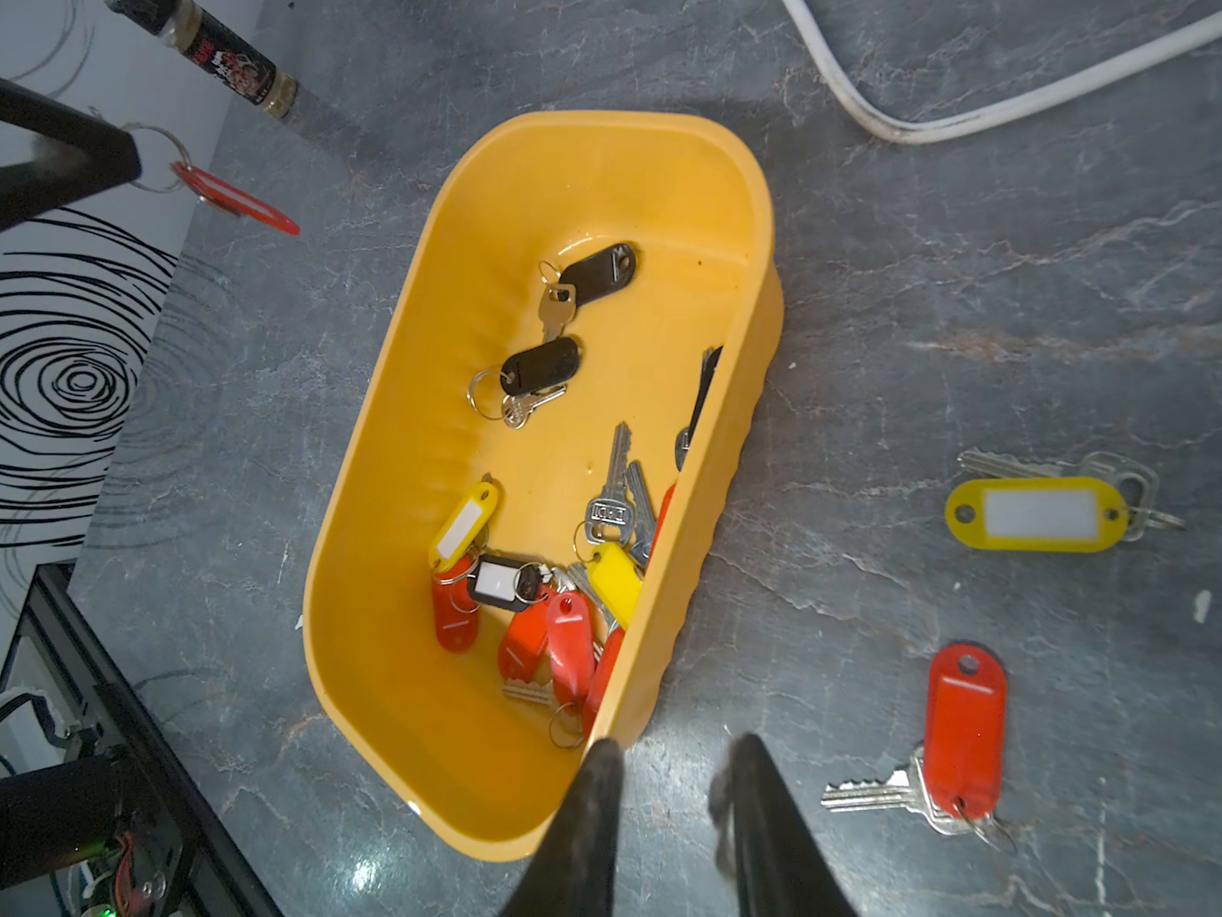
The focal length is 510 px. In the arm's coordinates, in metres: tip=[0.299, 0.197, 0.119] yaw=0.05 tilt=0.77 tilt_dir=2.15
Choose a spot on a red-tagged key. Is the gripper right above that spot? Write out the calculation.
Red-tagged key: at (962, 720)
Going straight down, the gripper lands at: (809, 654)
Gap right in the image ≈ 0.049 m
Gap up in the image ≈ -0.014 m
Image right, in the arm's axes = (cos(yaw), sin(yaw)) = (cos(0.05), sin(0.05)) = (0.999, 0.050)
Image up, in the arm's axes = (-sin(yaw), cos(yaw)) = (-0.050, 0.999)
Move = gap right · image right + gap up · image up = 0.049 · (0.999, 0.050) + (-0.014) · (-0.050, 0.999) = (0.050, -0.012) m
Target = tip + move = (0.299, 0.197) + (0.050, -0.012) = (0.349, 0.185) m
Length of the move = √(0.050² + (-0.012)²) = 0.051 m
Lined up (within 0.02 m)? 0.051 ≥ 0.02, so no
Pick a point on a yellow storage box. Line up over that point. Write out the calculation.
Yellow storage box: at (570, 183)
Going straight down, the gripper lands at: (809, 654)
Gap right in the image ≈ -0.089 m
Gap up in the image ≈ 0.187 m
Image right, in the arm's axes = (cos(yaw), sin(yaw)) = (cos(0.05), sin(0.05)) = (0.999, 0.050)
Image up, in the arm's axes = (-sin(yaw), cos(yaw)) = (-0.050, 0.999)
Move = gap right · image right + gap up · image up = -0.089 · (0.999, 0.050) + 0.187 · (-0.050, 0.999) = (-0.098, 0.182) m
Target = tip + move = (0.299, 0.197) + (-0.098, 0.182) = (0.201, 0.379) m
Length of the move = √((-0.098)² + 0.182²) = 0.207 m
Already lined up (within 0.02 m)? 0.207 ≥ 0.02, so no
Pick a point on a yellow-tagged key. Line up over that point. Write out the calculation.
Yellow-tagged key: at (1044, 513)
Going straight down, the gripper lands at: (809, 654)
Gap right in the image ≈ 0.077 m
Gap up in the image ≈ 0.046 m
Image right, in the arm's axes = (cos(yaw), sin(yaw)) = (cos(0.05), sin(0.05)) = (0.999, 0.050)
Image up, in the arm's axes = (-sin(yaw), cos(yaw)) = (-0.050, 0.999)
Move = gap right · image right + gap up · image up = 0.077 · (0.999, 0.050) + 0.046 · (-0.050, 0.999) = (0.075, 0.050) m
Target = tip + move = (0.299, 0.197) + (0.075, 0.050) = (0.374, 0.247) m
Length of the move = √(0.075² + 0.050²) = 0.090 m
Already lined up (within 0.02 m)? 0.090 ≥ 0.02, so no
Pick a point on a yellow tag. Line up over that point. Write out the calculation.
Yellow tag: at (616, 584)
Going straight down, the gripper lands at: (809, 654)
Gap right in the image ≈ -0.079 m
Gap up in the image ≈ 0.022 m
Image right, in the arm's axes = (cos(yaw), sin(yaw)) = (cos(0.05), sin(0.05)) = (0.999, 0.050)
Image up, in the arm's axes = (-sin(yaw), cos(yaw)) = (-0.050, 0.999)
Move = gap right · image right + gap up · image up = -0.079 · (0.999, 0.050) + 0.022 · (-0.050, 0.999) = (-0.080, 0.018) m
Target = tip + move = (0.299, 0.197) + (-0.080, 0.018) = (0.219, 0.215) m
Length of the move = √((-0.080)² + 0.018²) = 0.082 m
Already lined up (within 0.02 m)? 0.082 ≥ 0.02, so no
